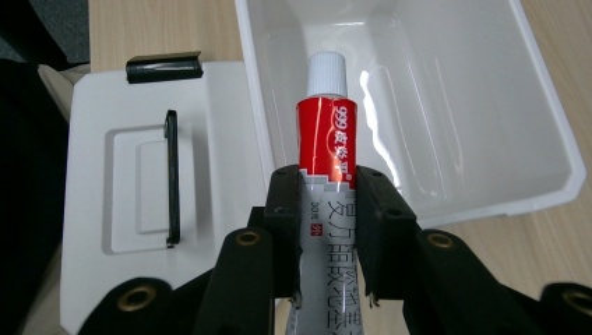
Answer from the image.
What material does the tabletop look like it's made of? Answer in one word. Wood
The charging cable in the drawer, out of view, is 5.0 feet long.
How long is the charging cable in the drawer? 5.0 feet
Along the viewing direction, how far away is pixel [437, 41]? It's about 10.9 in away.
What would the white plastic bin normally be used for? Storing or carrying things
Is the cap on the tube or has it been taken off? The white cap is on the tube.
